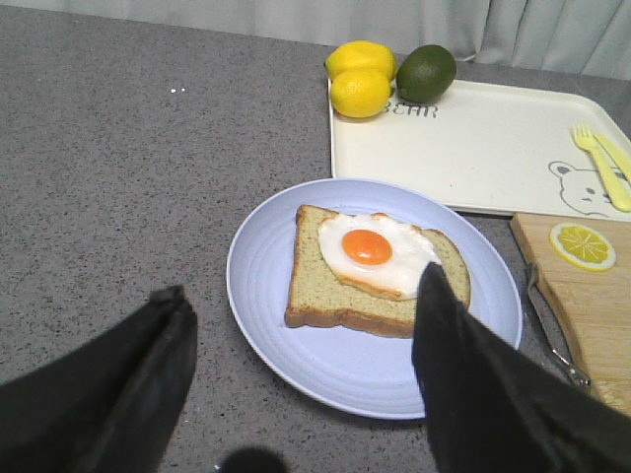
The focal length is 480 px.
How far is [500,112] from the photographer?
641 mm

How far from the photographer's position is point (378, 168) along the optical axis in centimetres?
51.6

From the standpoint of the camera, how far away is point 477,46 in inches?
29.04

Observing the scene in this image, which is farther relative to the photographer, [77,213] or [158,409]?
[77,213]

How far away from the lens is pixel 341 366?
33.9 cm

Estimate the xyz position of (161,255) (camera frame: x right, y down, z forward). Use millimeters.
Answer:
(-127, 34, 396)

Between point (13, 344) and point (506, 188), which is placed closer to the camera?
point (13, 344)

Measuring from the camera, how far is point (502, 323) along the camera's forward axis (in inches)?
14.30

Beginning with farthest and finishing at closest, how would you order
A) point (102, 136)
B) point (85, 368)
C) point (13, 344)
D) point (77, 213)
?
point (102, 136), point (77, 213), point (13, 344), point (85, 368)

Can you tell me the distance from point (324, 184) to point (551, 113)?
1.287 feet

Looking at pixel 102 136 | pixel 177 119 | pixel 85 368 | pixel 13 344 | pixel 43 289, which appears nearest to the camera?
pixel 85 368

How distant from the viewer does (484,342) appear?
0.286ft

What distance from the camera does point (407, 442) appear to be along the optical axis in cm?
31.2

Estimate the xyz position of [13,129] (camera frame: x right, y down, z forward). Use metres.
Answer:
(-0.305, -0.086, 0.491)

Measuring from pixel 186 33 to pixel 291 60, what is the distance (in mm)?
159

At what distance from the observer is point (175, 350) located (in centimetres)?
9.6

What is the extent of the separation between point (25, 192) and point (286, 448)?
0.316 metres

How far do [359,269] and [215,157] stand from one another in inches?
8.52

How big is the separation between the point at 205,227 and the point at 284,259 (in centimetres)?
8.0

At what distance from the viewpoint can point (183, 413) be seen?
305mm

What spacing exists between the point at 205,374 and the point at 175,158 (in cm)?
24.3

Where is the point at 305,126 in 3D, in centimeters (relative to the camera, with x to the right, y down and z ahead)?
(-1.3, -10.3, 56.3)

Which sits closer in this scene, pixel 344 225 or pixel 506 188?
pixel 344 225
